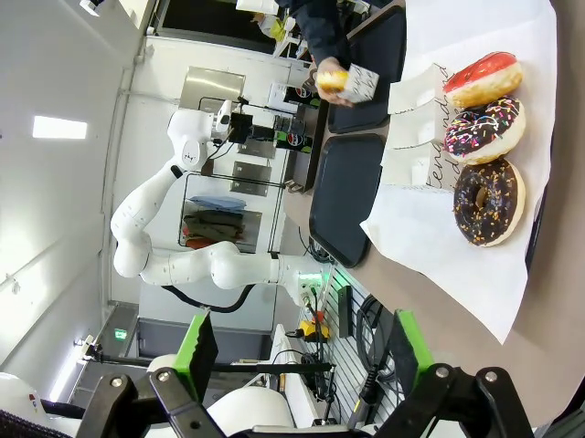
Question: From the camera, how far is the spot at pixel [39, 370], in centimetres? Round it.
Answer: Relative to the camera, the spot at pixel [39, 370] sits at a depth of 229 cm.

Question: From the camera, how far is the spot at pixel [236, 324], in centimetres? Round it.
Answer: Relative to the camera, the spot at pixel [236, 324] sits at a depth of 415 cm.

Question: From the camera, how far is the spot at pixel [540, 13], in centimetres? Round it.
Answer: Relative to the camera, the spot at pixel [540, 13] sits at a depth of 22 cm.

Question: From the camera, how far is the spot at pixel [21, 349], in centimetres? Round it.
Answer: Relative to the camera, the spot at pixel [21, 349] sits at a depth of 206 cm.

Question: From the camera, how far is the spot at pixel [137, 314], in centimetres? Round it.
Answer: Relative to the camera, the spot at pixel [137, 314] sits at a depth of 400 cm.

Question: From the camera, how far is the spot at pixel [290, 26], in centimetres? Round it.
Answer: Relative to the camera, the spot at pixel [290, 26] sits at a depth of 204 cm.

